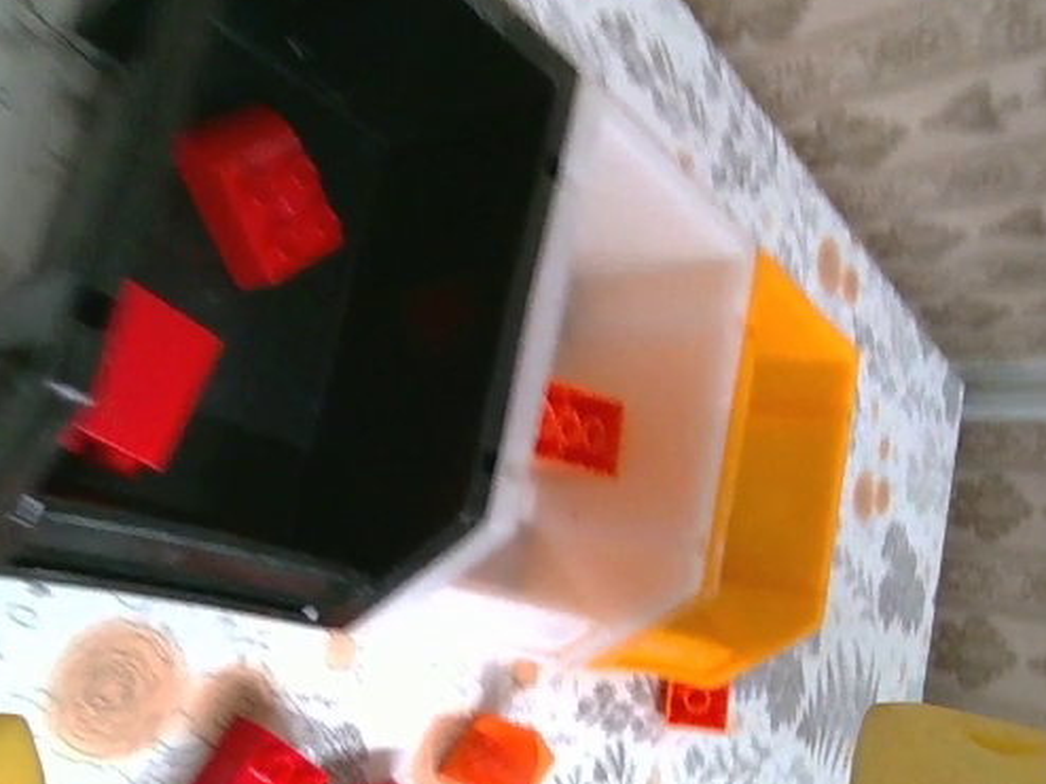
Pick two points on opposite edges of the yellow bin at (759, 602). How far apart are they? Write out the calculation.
Real span ≈ 18.0 cm
Edges: (689, 682), (834, 329)
Apparent span = √((834 - 689)² + (682 - 329)²) = 382 px
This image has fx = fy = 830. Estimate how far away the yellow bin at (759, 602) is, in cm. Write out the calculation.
Distance = focal length × real span / apparent span = 830 × 18.0 / 382 = 39.1 cm
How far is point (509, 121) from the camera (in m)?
0.253
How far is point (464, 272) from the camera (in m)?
0.249
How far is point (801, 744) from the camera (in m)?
0.565
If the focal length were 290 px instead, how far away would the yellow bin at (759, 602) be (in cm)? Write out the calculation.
Distance = focal length × real span / apparent span = 290 × 18.0 / 382 = 13.7 cm
